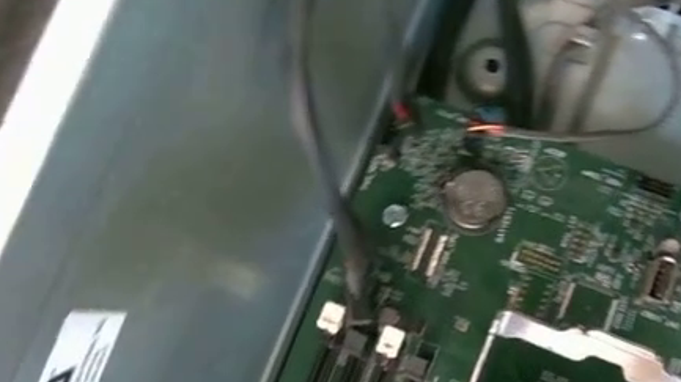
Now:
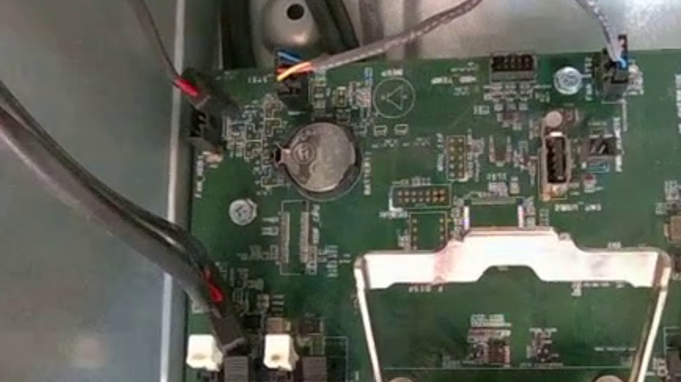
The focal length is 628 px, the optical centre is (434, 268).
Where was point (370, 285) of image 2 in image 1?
[498, 332]
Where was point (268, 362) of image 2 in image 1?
[380, 347]
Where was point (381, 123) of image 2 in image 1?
[531, 189]
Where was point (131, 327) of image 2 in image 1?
[286, 278]
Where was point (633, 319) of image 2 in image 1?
out of view
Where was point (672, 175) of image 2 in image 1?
out of view
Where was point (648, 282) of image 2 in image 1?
out of view
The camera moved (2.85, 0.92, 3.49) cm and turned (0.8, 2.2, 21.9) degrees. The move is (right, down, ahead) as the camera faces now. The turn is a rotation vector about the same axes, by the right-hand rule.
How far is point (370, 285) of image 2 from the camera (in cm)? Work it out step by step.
In image 1: (498, 332)
Lens distortion: small
With the camera's turn undone = (498, 332) rotated by (-0.8, -2.2, -21.9) degrees = (495, 317)
Shift in x = 495 − 370 = 125 px
Pixels from centre = 495 − 434 = 61 px
Depth = (focal length × move right − pixels from centre × move ahead) / shift = (628 × 2.85 − 61 × 3.49) / 125 = (1789.8 − 212.89) / 125 = 1576.91 / 125 = 12.6 cm
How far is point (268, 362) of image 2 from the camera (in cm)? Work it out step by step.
In image 1: (380, 347)
Lens distortion: small
With the camera's turn undone = (380, 347) rotated by (-0.8, -2.2, -21.9) degrees = (391, 375)
Shift in x = 391 − 268 = 123 px
Pixels from centre = 391 − 434 = -43 px
Depth = (focal length × move right − pixels from centre × move ahead) / shift = (628 × 2.85 − (-43) × 3.49) / 123 = (1789.8 − (-150.07)) / 123 = 1939.87 / 123 = 15.8 cm
